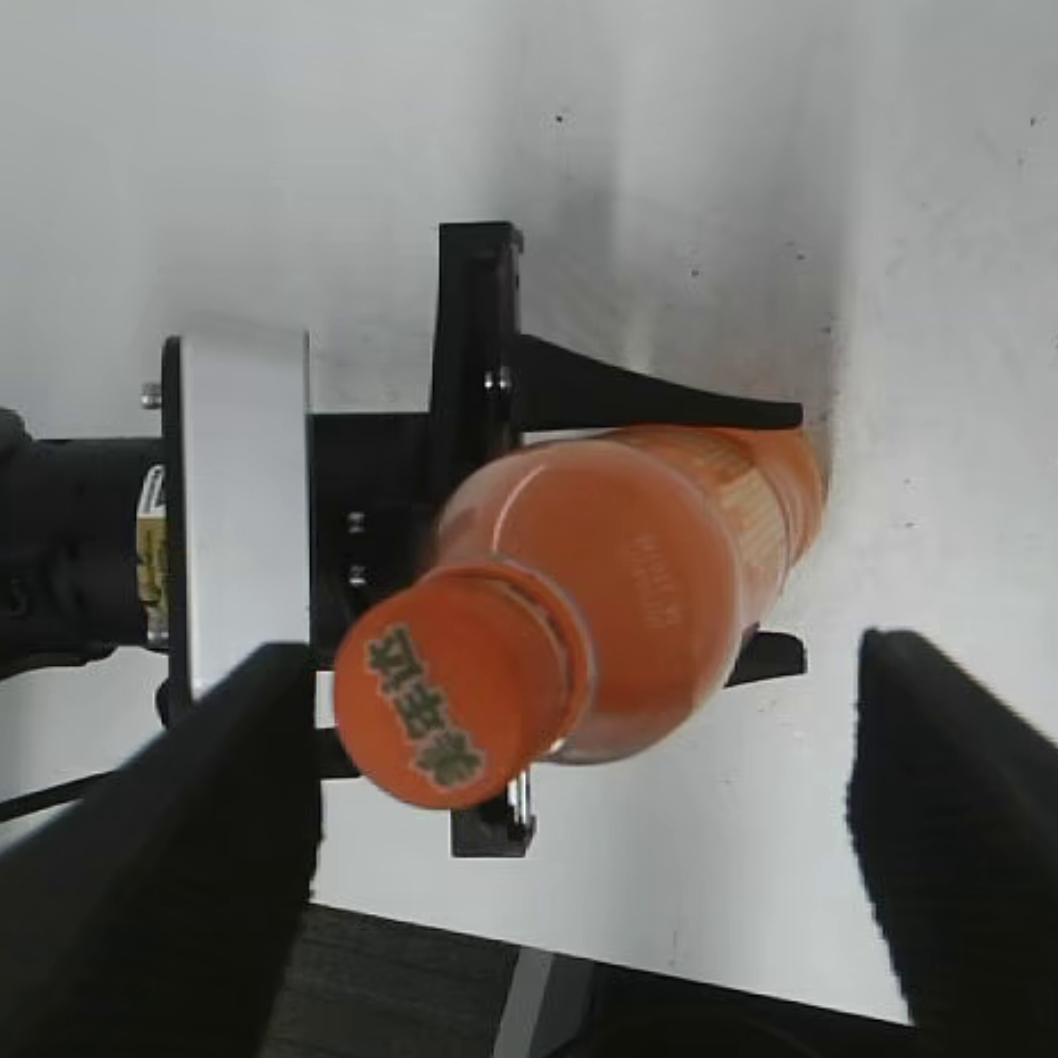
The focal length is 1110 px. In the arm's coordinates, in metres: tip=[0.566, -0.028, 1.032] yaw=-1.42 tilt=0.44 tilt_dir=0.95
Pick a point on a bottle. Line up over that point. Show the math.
Bottle: pixel (597, 588)
Going straight down, the gripper lands at: (713, 590)
Gap right in the image ≈ -0.014 m
Gap up in the image ≈ 0.004 m
Image right, in the arm's axes = (cos(yaw), sin(yaw)) = (cos(-1.42), sin(-1.42)) = (0.150, -0.989)
Image up, in the arm's axes = (-sin(yaw), cos(yaw)) = (0.989, 0.150)
Move = gap right × image right + gap up × image up = -0.014 × (0.150, -0.989) + 0.004 × (0.989, 0.150) = (0.002, 0.014) m
Target = tip + move = (0.566, -0.028) + (0.002, 0.014) = (0.568, -0.014) m
Distance to move = √(0.002² + 0.014²) = 0.014 m
Lined up before the move (within 0.02 m)? 0.014 < 0.02, so yes
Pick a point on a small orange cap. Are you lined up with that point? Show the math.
Small orange cap: pixel (453, 672)
Going straight down, the gripper lands at: (713, 590)
Gap right in the image ≈ -0.022 m
Gap up in the image ≈ 0.000 m
Image right, in the arm's axes = (cos(yaw), sin(yaw)) = (cos(-1.42), sin(-1.42)) = (0.150, -0.989)
Image up, in the arm's axes = (-sin(yaw), cos(yaw)) = (0.989, 0.150)
Move = gap right × image right + gap up × image up = -0.022 × (0.150, -0.989) + 0.000 × (0.989, 0.150) = (-0.003, 0.022) m
Target = tip + move = (0.566, -0.028) + (-0.003, 0.022) = (0.563, -0.006) m
Distance to move = √((-0.003)² + 0.022²) = 0.022 m
Lined up (within 0.02 m)? 0.022 ≥ 0.02, so no
